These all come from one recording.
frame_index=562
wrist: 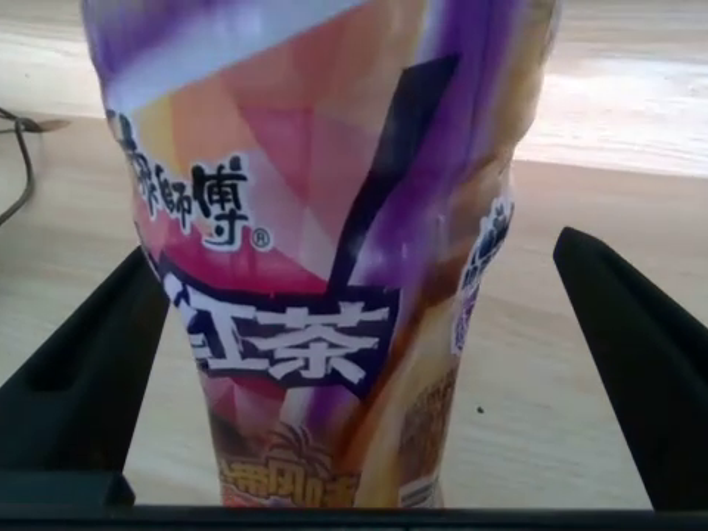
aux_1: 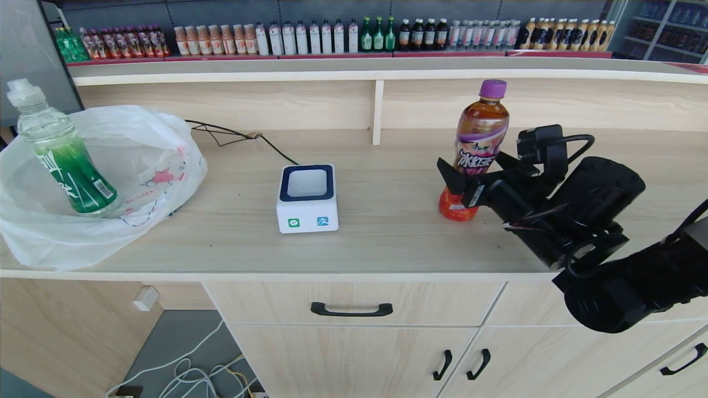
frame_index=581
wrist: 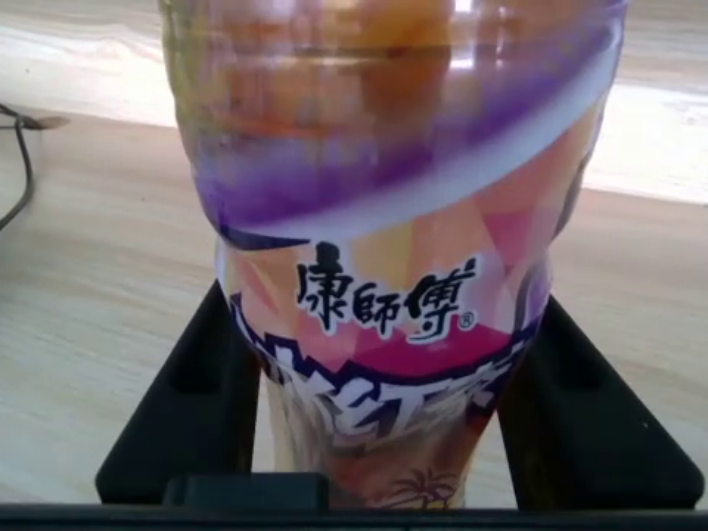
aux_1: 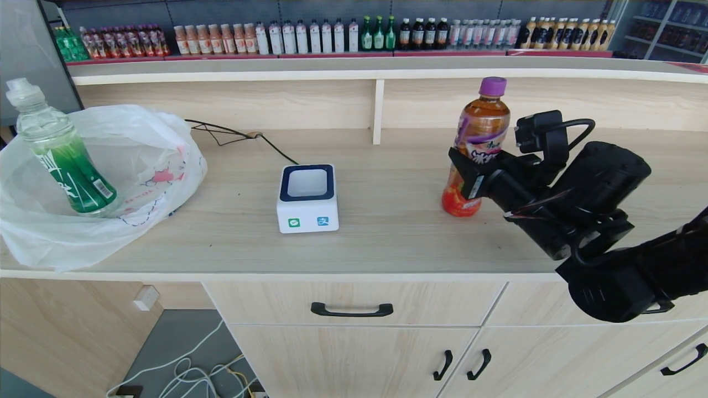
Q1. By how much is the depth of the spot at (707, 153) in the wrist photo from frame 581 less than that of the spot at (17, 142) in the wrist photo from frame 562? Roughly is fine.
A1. 8 cm

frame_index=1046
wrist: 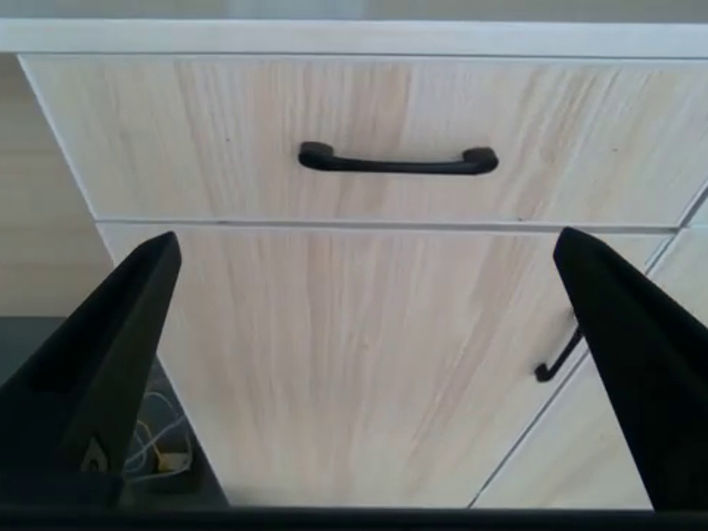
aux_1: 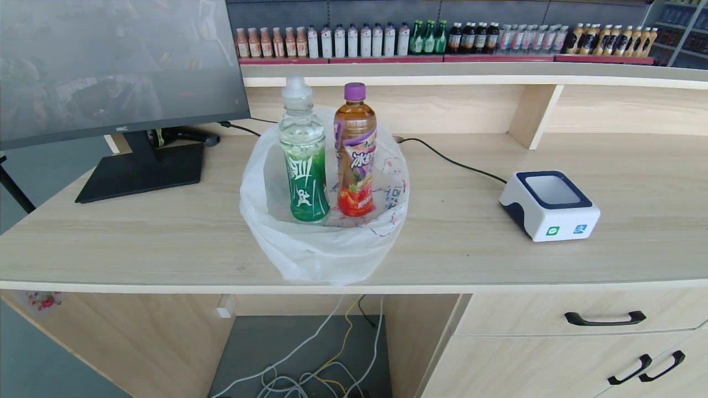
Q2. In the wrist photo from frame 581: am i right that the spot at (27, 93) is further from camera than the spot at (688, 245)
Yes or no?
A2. yes

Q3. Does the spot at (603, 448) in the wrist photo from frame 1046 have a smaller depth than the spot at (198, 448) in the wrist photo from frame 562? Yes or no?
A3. no

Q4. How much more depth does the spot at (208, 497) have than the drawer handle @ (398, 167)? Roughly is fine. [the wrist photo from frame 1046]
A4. 73 cm

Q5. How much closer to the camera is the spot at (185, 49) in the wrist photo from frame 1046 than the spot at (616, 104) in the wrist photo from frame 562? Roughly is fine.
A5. 10 cm

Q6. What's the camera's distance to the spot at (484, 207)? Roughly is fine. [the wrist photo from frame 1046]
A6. 38 cm

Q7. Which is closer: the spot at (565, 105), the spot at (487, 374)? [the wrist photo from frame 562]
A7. the spot at (487, 374)

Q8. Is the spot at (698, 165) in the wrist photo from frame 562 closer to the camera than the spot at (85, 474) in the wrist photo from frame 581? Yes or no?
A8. no

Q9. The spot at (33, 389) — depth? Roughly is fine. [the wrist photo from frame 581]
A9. 22 cm

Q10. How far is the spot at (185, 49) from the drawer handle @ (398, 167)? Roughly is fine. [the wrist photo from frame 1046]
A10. 15 cm

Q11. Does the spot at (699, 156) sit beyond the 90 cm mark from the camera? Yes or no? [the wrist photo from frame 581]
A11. no

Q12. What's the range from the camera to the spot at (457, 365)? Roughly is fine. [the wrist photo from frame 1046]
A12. 54 cm

